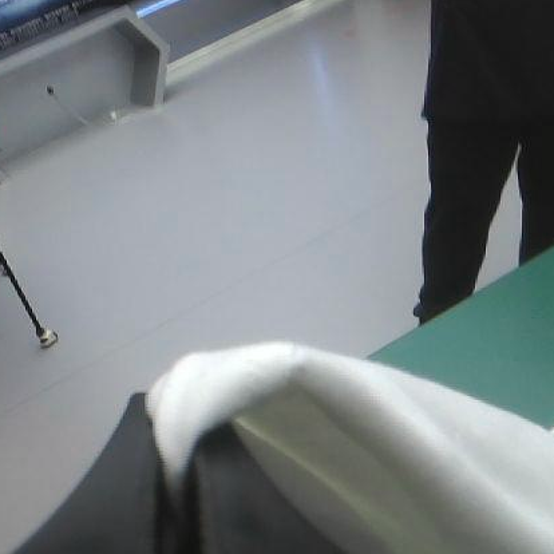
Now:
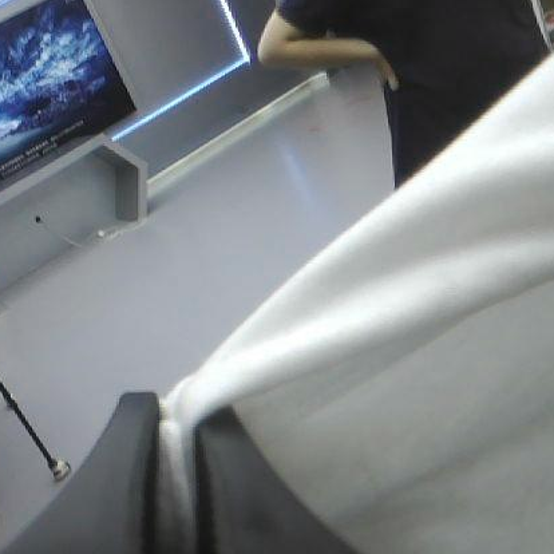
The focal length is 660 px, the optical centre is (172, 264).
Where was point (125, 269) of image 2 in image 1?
[132, 154]
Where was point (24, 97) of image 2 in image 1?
out of view
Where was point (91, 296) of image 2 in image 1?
[96, 176]
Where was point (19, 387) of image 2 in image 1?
[15, 257]
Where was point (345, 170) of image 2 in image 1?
[373, 82]
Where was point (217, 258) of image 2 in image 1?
[227, 156]
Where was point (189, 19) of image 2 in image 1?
out of view
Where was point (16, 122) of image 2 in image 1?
out of view
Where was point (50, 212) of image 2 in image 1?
[62, 84]
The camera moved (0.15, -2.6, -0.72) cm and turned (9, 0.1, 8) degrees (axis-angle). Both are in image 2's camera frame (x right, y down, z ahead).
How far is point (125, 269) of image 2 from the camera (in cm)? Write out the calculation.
Match in image 1: (132, 154)
Lens distortion: small
With the camera's turn undone = (132, 154) rotated by (-9, -0.1, -8) degrees = (124, 265)
Parallax in y = 265 - 269 = -4 px, too small to triangulate
Depth by eye ~ 452.6 cm
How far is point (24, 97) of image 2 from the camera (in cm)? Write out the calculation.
Match in image 1: out of view, so can't triangulate
Depth by eye ~ 435.7 cm
